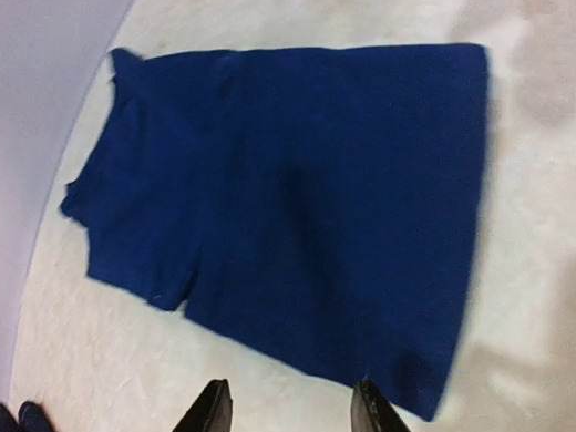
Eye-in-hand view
How far does the spot at pixel (80, 316) lie from the point of view of this shot (cm)? Tell me briefly.
In camera coordinates, the spot at pixel (80, 316) has a depth of 35.8 cm.

How far does the spot at pixel (189, 292) lie from the point of view of this shot (cm)? Tell me briefly.
In camera coordinates, the spot at pixel (189, 292) has a depth of 27.0 cm.

How far does the spot at pixel (158, 212) lie from the point of view of this shot (cm)? Tell me briefly.
In camera coordinates, the spot at pixel (158, 212) has a depth of 30.8 cm.

How far does the spot at pixel (387, 309) lie from the point of view of this shot (cm)? Tell me briefly.
In camera coordinates, the spot at pixel (387, 309) has a depth of 20.0 cm.

